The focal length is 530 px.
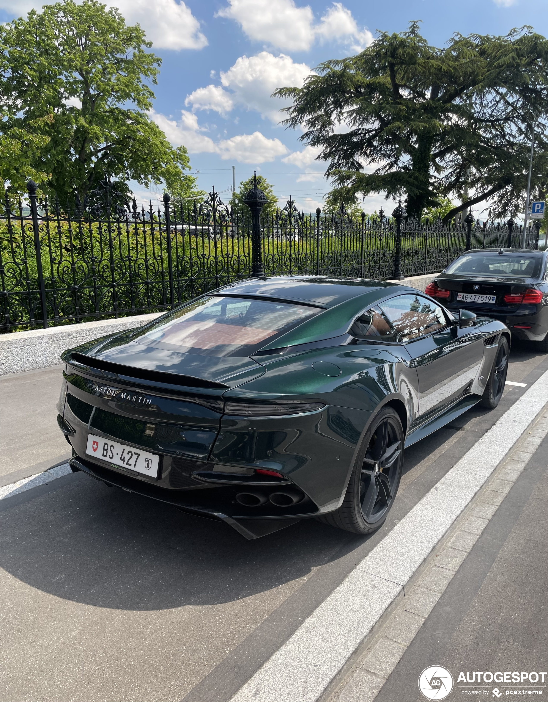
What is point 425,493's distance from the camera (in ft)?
11.5

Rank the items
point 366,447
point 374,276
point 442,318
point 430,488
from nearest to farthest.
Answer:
point 366,447 < point 430,488 < point 442,318 < point 374,276

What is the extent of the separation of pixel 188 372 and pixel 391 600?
4.60 feet

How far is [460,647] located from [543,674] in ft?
1.01

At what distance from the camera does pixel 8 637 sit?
85.7 inches

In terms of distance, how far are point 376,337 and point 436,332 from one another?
3.13 feet

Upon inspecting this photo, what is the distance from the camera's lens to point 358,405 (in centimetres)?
268

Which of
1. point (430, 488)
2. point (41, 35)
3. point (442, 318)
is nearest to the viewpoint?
point (430, 488)

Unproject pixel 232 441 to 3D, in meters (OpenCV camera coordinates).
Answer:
(-0.18, 0.40, 2.32)

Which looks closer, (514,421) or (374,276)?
(514,421)

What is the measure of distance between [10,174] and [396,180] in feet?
76.9

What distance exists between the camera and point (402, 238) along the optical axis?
14750mm

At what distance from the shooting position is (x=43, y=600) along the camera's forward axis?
240cm

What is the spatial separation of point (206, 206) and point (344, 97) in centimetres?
3089

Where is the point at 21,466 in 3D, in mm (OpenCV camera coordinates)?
(-1844, 844, 3850)

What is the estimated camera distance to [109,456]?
2652 millimetres

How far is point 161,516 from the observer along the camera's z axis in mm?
3107

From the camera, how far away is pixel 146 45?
3241cm

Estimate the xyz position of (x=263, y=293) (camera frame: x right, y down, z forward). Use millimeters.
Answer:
(-73, -383, 3510)

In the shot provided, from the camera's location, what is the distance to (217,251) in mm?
9828

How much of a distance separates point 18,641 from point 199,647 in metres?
0.74

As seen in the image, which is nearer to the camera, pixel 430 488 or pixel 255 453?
pixel 255 453

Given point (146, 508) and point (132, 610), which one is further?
point (146, 508)
